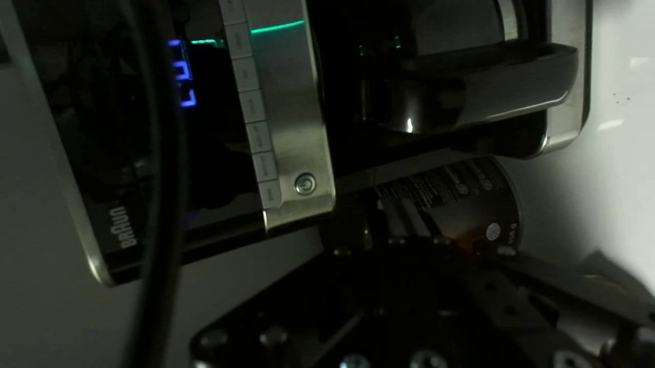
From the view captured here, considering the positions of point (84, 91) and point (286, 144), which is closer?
point (84, 91)

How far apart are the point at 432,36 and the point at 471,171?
0.567 feet

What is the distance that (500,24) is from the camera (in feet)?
0.85

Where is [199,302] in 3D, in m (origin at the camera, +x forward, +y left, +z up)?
(0.459, 0.158, -0.143)

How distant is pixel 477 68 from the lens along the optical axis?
8.07 inches

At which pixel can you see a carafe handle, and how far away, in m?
(521,82), 0.208 m

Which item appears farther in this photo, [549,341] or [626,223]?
[626,223]

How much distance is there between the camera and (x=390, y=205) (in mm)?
161

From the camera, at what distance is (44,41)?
0.16 metres

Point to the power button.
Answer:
(305,184)

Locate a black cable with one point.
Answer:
(169, 168)

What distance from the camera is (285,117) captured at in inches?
7.95

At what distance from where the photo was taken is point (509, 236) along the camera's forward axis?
1.255ft

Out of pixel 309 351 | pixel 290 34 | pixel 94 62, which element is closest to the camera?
pixel 309 351

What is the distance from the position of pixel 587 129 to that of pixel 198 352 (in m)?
0.34

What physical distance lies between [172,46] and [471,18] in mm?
194

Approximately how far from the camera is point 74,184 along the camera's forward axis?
17.1 cm

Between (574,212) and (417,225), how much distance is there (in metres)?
0.27

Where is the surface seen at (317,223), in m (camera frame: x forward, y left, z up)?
(0.222, 0.007, -0.022)

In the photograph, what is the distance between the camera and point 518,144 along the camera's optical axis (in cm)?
30.6
